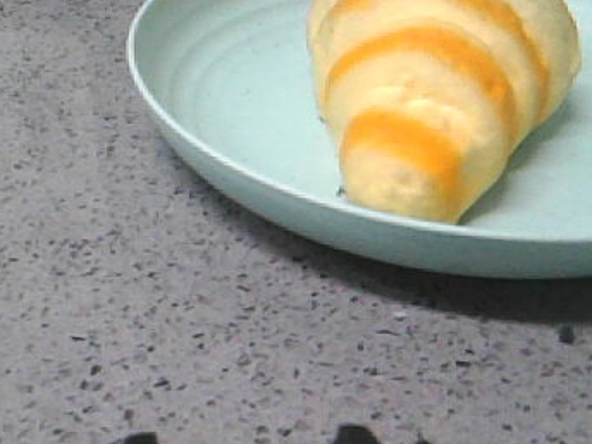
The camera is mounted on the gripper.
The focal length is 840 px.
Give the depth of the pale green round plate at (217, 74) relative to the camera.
About 27.9 cm.

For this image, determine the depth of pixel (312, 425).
About 17.0 cm.

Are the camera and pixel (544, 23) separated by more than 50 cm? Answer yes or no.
No.

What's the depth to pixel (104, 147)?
About 25.1 cm.

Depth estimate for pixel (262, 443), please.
About 16.6 cm.

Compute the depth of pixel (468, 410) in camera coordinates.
About 17.7 cm.

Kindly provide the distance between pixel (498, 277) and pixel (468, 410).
About 3.4 cm.

